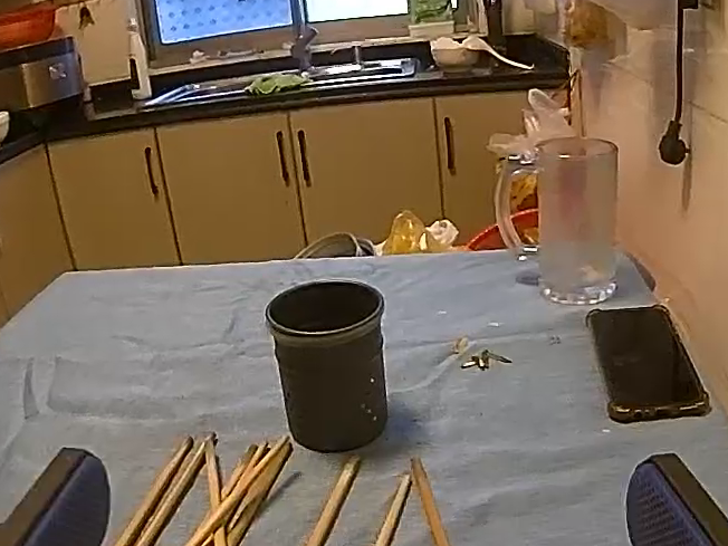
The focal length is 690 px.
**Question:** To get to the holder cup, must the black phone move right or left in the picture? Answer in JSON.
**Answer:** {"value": "left"}

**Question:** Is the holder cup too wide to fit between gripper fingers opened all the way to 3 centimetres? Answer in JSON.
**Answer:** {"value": true}

